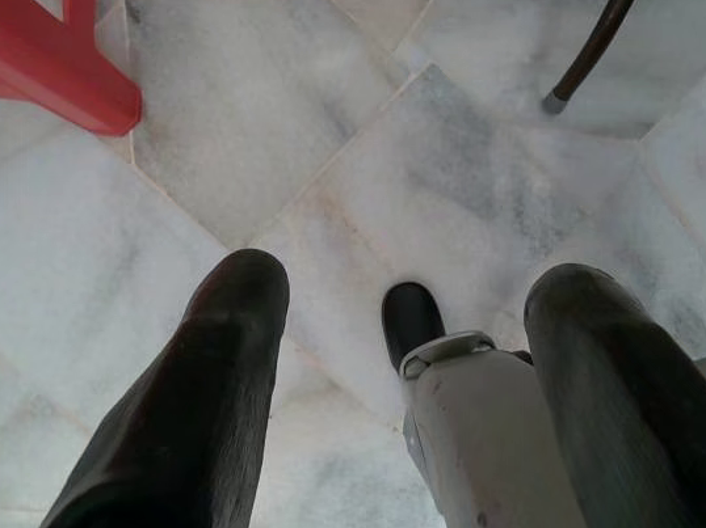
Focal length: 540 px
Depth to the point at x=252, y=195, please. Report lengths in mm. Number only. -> 648
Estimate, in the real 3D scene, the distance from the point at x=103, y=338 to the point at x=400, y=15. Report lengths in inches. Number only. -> 21.2
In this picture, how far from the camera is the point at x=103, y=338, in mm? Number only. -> 654
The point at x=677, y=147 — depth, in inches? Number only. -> 25.1
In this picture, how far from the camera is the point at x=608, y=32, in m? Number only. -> 0.516
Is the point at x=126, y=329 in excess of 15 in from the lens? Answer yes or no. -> yes
